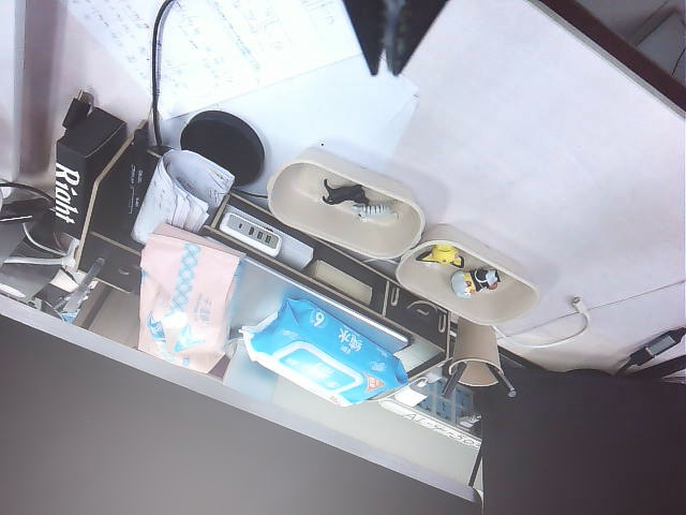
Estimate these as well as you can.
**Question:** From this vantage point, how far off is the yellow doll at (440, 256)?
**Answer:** approximately 64.1 cm

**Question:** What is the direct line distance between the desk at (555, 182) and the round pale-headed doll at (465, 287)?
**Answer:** approximately 18.2 cm

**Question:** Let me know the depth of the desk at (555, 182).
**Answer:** approximately 55.2 cm

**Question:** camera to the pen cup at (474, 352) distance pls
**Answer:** approximately 70.1 cm

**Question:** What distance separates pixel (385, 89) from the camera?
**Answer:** approximately 50.6 cm

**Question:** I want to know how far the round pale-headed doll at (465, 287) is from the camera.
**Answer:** approximately 66.5 cm

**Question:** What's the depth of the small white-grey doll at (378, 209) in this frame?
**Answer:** approximately 61.2 cm

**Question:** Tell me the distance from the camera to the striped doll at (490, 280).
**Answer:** approximately 65.9 cm

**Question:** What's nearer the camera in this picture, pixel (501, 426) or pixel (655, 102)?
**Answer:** pixel (655, 102)

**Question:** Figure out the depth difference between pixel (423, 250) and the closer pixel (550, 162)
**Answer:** approximately 12.9 cm

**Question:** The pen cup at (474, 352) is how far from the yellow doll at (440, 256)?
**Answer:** approximately 16.1 cm

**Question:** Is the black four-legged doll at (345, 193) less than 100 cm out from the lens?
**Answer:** yes

